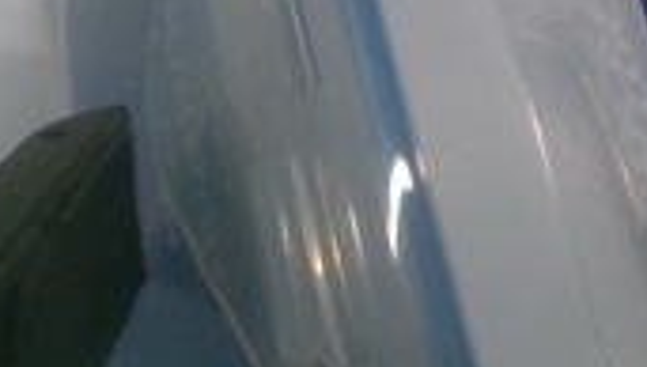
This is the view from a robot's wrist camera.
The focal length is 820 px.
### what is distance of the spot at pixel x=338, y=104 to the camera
0.074 meters

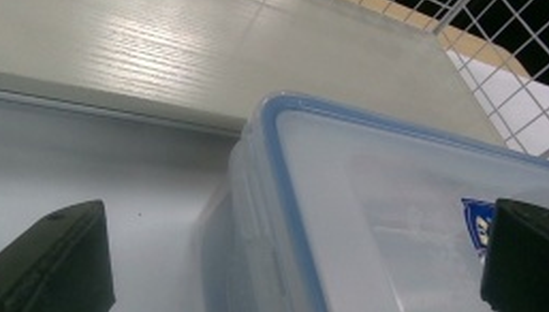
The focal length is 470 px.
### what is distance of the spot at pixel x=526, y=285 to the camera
0.084 meters

